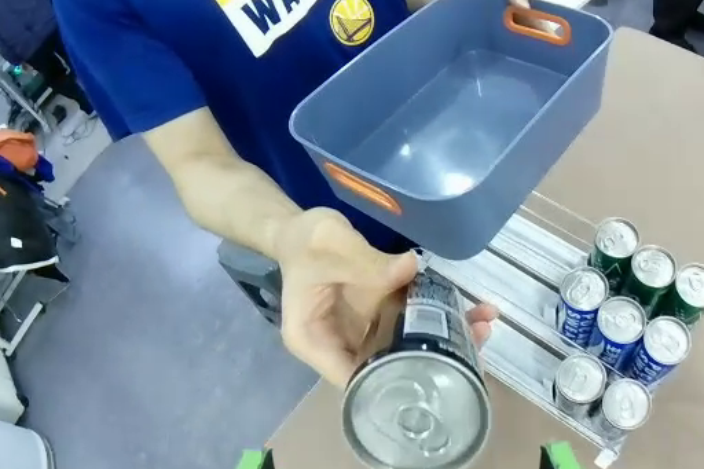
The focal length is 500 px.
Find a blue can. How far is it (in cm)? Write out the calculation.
Location: (582, 289)
Edges: (560, 296), (597, 311)
Apparent span = √((597 − 560)² + (311 − 296)²) = 40 px
Actual span ≈ 4.3 cm
Depth = focal length × actual span ÷ apparent span = 500 × 4.3 ÷ 40 = 53.8 cm
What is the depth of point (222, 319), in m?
1.86
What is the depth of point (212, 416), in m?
1.70
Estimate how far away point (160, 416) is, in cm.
174.7
